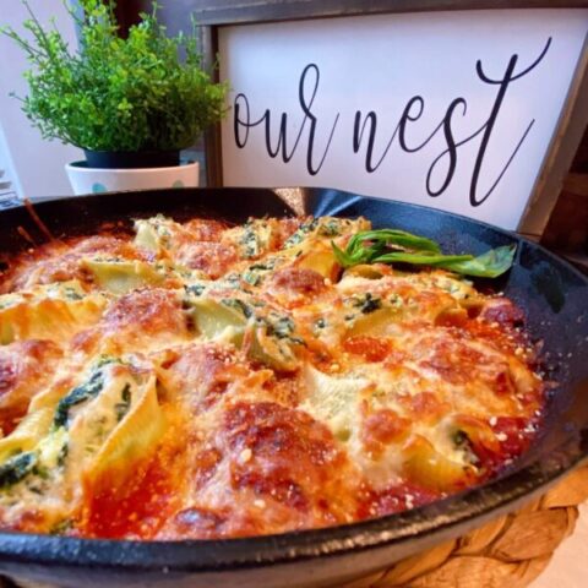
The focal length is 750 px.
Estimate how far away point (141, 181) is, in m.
0.46
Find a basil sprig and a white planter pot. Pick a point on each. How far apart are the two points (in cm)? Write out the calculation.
Basil sprig: pixel (419, 254), depth ≈ 40.0 cm
White planter pot: pixel (130, 178), depth ≈ 45.5 cm
Difference in the image plane ≈ 17.4 cm
Depth difference = 45.5 − 40.0 = 5.5 cm
Total distance = √(difference in the image plane² + depth difference²) = √(17.4² + 5.5²) = 18.2 cm
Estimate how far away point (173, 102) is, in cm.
46.0
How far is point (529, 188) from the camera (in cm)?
42.5
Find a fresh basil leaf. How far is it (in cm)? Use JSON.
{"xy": [422, 259], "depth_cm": 38.8}
